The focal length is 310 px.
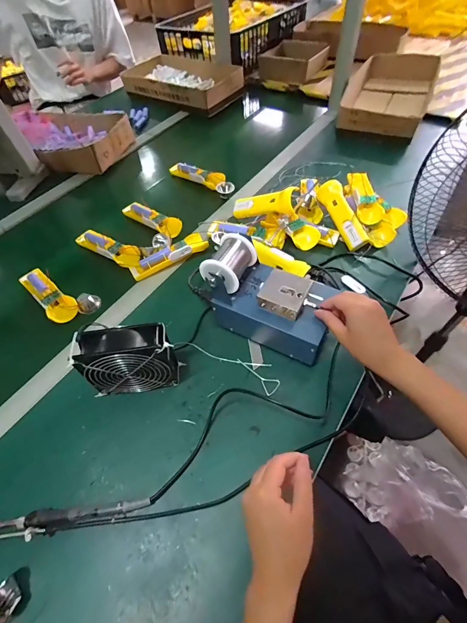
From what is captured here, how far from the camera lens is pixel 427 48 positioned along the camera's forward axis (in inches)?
48.36

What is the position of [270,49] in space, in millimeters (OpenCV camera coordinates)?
(143, -1016, 1197)

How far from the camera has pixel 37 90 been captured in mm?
1158

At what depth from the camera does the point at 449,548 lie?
0.847m

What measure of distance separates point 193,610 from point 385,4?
2114 millimetres

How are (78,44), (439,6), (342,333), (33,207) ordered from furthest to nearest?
(439,6) → (78,44) → (33,207) → (342,333)

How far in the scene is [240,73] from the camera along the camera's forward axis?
3.340 feet

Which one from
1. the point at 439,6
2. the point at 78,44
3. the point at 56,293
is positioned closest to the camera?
the point at 56,293

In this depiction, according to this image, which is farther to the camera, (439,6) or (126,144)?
(439,6)

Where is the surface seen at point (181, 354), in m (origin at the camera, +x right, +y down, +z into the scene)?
(-0.086, 0.070, 0.507)

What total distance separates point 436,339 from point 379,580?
2.159ft

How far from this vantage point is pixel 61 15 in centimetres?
105.2

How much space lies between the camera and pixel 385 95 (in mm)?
975

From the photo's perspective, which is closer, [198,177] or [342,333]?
[342,333]

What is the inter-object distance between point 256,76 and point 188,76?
257mm

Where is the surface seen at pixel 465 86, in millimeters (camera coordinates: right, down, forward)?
(740, -718, 985)

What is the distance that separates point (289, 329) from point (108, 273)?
65.1 cm

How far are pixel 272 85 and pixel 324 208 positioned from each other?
0.705 meters

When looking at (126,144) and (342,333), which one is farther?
(126,144)

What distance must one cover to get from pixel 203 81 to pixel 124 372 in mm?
1154

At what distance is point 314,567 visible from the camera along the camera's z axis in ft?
1.401

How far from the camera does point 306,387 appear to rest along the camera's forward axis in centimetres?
47.8

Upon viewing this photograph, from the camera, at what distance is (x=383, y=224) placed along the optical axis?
631 mm
